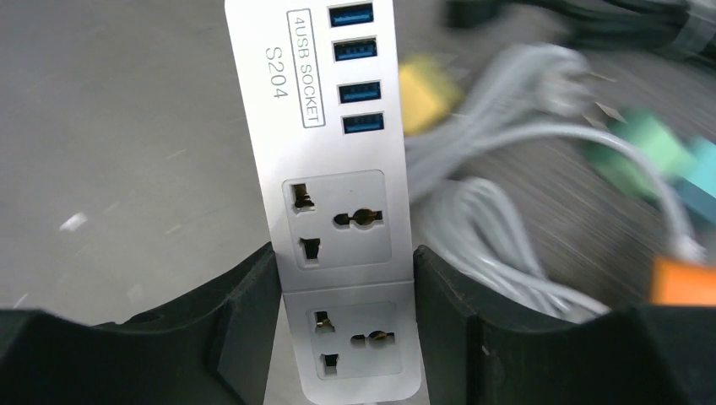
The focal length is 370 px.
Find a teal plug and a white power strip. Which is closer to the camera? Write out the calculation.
Teal plug: pixel (694, 187), depth ≈ 22.9 cm
White power strip: pixel (314, 45), depth ≈ 10.8 cm
Depths: 10.8 < 22.9
Answer: white power strip
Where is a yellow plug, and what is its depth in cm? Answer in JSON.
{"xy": [431, 94], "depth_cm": 22.7}
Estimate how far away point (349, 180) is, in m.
0.120
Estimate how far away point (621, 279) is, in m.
0.255
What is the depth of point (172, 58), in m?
0.251
